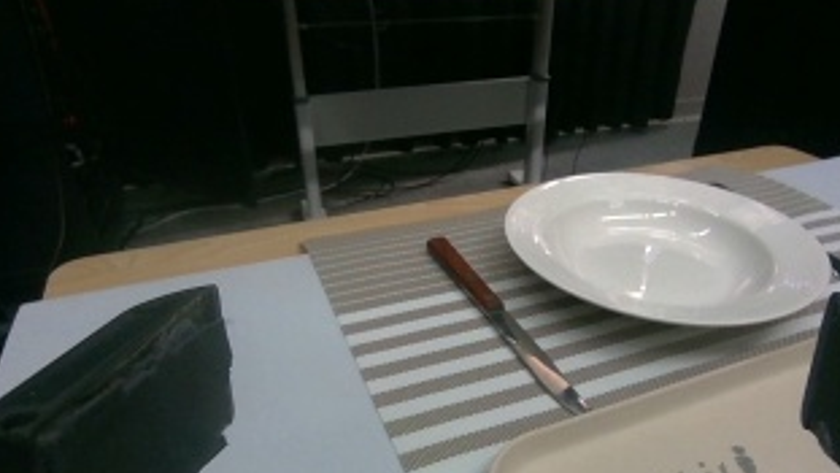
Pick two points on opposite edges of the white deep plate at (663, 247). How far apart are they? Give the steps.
True size: about 20.7 cm
Edge pixels: (505, 222), (827, 276)
Size in pixels = sqrt((827 - 505)^2 + (276 - 222)^2) = 326 px
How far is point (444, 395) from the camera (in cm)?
31.7
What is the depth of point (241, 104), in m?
1.544
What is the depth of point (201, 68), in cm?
149.6
